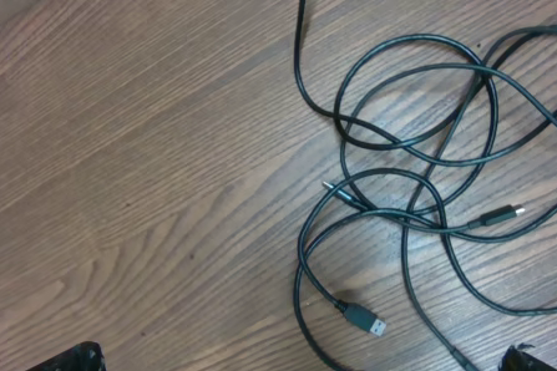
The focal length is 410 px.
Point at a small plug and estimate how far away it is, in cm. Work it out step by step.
Position in the image: (360, 316)
Edge pixels: (347, 308), (383, 330)
Apparent size = √((383 − 347)² + (330 − 308)²) = 42 px
True size ≈ 3.5 cm
Distance from the camera = focal length × true size / apparent size = 410 × 3.5 / 42 = 34.2 cm
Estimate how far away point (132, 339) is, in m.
0.366
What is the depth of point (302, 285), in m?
0.346
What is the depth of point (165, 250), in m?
0.365
